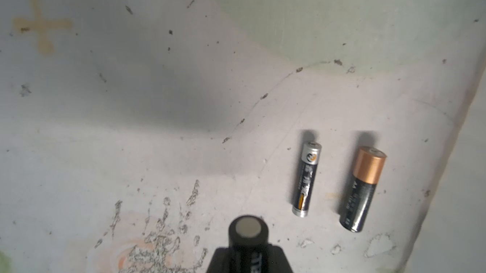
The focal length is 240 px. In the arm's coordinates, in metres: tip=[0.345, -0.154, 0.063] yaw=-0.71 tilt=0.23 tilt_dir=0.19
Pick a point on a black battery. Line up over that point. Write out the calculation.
Black battery: pixel (248, 232)
Spot straight below the gripper: (248, 249)
Gap right in the image ~ -0.001 m
Gap up in the image ~ 0.015 m
Image right, in the arm's axes = (cos(yaw), sin(yaw)) = (cos(-0.71), sin(-0.71)) = (0.758, -0.652)
Image up, in the arm's axes = (-sin(yaw), cos(yaw)) = (0.652, 0.758)
Move = gap right * image right + gap up * image up = -0.001 * (0.758, -0.652) + 0.015 * (0.652, 0.758) = (0.009, 0.012) m
Target = tip + move = (0.345, -0.154) + (0.009, 0.012) = (0.354, -0.142) m
Length of the move = sqrt(0.009**2 + 0.012**2) = 0.015 m
Lined up to begin with (within 0.02 m)? 0.015 < 0.02, so yes
